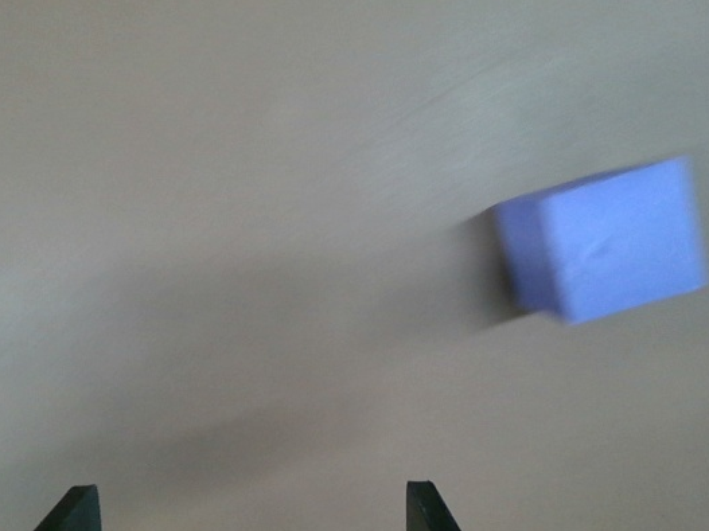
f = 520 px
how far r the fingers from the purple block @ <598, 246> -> 185 mm.
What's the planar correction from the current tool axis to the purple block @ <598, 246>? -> Right: 150 mm; up: 77 mm.
